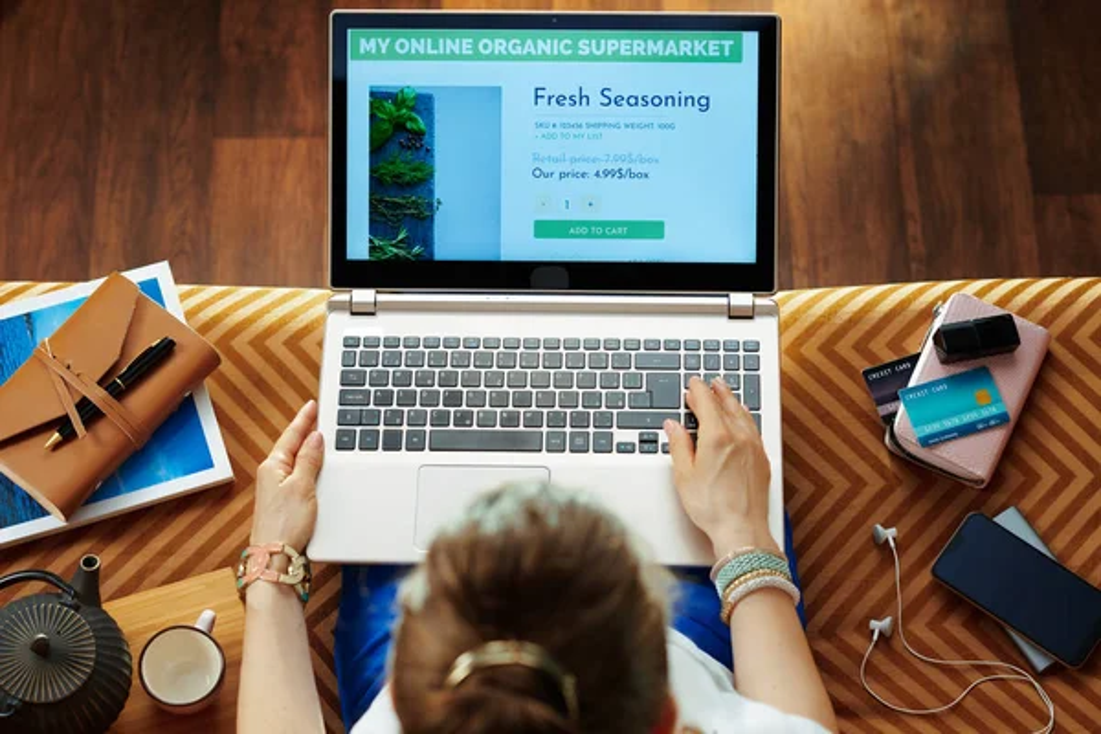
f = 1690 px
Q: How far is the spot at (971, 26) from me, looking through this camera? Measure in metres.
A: 1.90 meters
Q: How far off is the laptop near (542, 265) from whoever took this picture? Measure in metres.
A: 1.37 meters
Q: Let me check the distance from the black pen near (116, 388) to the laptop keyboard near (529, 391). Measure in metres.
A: 0.33 meters
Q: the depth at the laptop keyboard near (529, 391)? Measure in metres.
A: 1.36 meters
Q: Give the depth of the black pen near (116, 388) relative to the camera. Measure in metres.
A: 1.37 meters
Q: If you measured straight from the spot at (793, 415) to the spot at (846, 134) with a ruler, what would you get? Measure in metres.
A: 0.56 meters
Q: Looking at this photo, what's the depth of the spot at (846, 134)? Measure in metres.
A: 1.88 meters
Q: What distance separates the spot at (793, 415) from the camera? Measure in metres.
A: 1.42 meters
